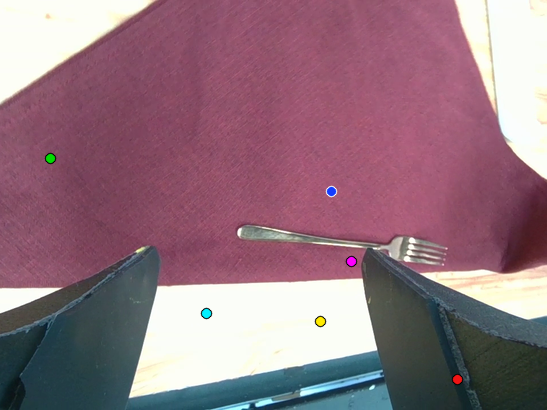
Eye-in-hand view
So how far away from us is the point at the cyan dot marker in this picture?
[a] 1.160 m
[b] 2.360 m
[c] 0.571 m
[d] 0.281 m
d
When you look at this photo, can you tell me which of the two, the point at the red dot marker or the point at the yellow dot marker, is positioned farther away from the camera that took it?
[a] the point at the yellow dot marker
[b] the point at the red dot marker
a
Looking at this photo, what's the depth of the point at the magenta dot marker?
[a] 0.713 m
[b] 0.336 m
b
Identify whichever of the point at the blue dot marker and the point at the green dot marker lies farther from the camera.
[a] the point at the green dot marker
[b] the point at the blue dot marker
b
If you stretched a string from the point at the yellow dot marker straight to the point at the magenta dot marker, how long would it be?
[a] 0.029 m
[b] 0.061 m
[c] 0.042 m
b
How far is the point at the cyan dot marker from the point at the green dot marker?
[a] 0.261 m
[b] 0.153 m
b
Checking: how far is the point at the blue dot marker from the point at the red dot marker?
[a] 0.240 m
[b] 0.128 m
a
